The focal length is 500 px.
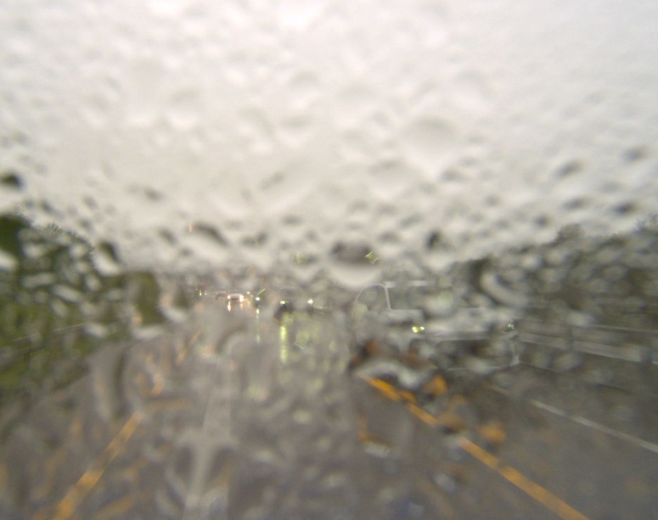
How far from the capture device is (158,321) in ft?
72.3

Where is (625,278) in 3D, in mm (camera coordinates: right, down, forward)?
(27256, 2082, 54123)

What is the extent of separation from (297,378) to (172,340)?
8.03 m

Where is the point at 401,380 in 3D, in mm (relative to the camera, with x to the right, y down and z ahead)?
(1120, 2073, 8741)

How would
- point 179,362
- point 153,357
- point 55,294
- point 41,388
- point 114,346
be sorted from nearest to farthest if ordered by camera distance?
point 41,388, point 179,362, point 153,357, point 114,346, point 55,294

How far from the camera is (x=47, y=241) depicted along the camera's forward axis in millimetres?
57380

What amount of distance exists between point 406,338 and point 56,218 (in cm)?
6106

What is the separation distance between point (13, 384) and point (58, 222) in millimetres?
58631

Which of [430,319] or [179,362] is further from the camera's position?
[179,362]

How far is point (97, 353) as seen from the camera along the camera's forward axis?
1170 cm

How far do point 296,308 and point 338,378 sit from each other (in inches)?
692

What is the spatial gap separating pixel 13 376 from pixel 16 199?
55438mm

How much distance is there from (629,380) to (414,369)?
8.89ft

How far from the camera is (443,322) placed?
8578mm

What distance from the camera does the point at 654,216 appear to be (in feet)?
174

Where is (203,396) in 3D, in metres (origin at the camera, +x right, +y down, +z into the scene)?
(-1.99, 2.10, 7.34)

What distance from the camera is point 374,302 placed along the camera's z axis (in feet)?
32.4

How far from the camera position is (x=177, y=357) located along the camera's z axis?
11.7 m

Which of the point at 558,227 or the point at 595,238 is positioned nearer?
the point at 595,238

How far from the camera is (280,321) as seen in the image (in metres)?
23.5

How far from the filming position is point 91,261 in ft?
211

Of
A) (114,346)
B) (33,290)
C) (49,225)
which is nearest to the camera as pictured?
(114,346)
